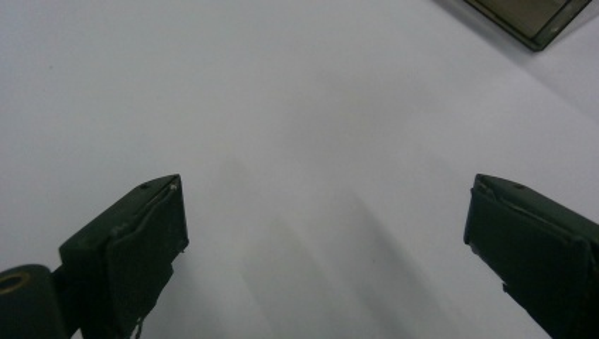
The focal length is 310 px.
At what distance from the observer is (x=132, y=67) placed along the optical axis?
16.3cm

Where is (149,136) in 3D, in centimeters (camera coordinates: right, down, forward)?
(-7.1, -1.6, 14.5)

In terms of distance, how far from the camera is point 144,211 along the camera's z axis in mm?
70

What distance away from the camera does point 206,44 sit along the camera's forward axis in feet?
0.57

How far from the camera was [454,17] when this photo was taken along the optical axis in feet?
0.66

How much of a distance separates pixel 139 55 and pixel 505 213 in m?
0.18

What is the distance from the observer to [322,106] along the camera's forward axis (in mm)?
161

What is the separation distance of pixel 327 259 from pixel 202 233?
52 millimetres

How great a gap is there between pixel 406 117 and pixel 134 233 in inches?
5.45

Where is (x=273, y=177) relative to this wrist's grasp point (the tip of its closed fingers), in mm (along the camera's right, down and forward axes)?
(-20, -3, 28)

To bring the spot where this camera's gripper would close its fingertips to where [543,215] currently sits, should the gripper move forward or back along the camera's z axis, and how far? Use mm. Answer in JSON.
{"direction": "back", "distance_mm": 46}

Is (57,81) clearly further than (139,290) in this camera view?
Yes

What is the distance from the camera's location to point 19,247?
120 millimetres

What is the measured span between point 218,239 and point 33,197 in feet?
0.27

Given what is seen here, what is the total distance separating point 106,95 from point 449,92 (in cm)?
18.2

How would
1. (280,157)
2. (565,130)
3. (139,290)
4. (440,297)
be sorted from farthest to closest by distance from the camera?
(565,130) → (280,157) → (440,297) → (139,290)

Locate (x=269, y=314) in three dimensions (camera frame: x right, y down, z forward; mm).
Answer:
(-11, 55, 116)

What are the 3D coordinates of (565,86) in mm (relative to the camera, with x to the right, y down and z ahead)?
(158, -49, 181)

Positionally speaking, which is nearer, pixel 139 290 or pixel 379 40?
pixel 139 290

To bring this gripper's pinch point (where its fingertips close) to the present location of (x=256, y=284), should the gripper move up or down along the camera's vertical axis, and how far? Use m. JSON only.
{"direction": "down", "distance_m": 0.039}

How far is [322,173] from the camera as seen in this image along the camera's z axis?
0.469 feet

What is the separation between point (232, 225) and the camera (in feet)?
0.42

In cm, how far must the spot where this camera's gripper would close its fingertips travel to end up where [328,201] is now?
2.6

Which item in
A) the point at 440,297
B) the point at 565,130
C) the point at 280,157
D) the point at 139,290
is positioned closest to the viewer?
the point at 139,290

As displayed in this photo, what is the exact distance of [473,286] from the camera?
126 millimetres

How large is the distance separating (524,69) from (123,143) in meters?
0.23

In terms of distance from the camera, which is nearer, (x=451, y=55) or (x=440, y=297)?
(x=440, y=297)
